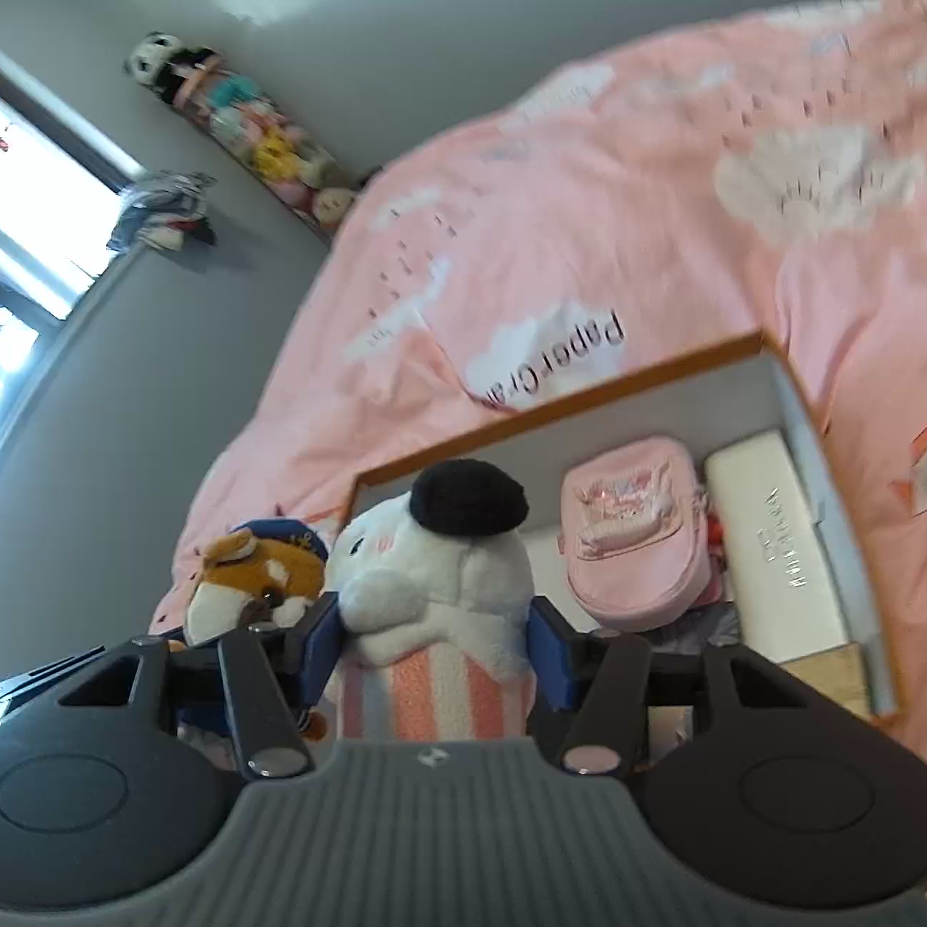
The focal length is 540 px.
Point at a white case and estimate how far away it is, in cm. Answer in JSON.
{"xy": [780, 574], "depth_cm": 24.6}
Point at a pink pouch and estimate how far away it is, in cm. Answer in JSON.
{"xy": [633, 513], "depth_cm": 29.0}
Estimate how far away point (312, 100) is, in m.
1.60
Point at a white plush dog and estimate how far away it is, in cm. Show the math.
Pixel: (431, 577)
Edges: (339, 604), (531, 597)
Size in pixels = sqrt((531 - 339)**2 + (604 - 597)**2) = 192 px
Physical size ~ 4.8 cm
Depth = focal length * physical size / size in pixels = 540 * 4.8 / 192 = 13.5 cm
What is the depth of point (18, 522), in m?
1.06
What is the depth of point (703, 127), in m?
0.39
